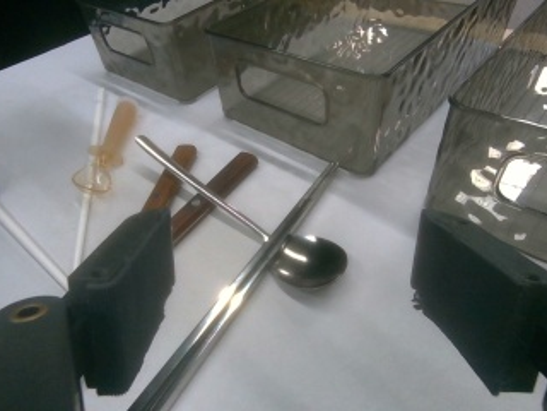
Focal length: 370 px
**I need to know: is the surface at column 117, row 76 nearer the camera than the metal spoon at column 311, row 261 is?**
Nope

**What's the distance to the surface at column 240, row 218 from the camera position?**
Its depth is about 24.1 cm.

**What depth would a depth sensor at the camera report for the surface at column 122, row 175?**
Around 28.8 cm.

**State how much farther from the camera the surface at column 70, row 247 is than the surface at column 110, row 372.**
17.3 cm.

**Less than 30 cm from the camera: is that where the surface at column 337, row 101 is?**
Yep

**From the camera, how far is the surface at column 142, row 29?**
It's roughly 32.1 cm from the lens.

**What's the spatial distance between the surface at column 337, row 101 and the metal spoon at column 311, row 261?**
I'd say 10.2 cm.

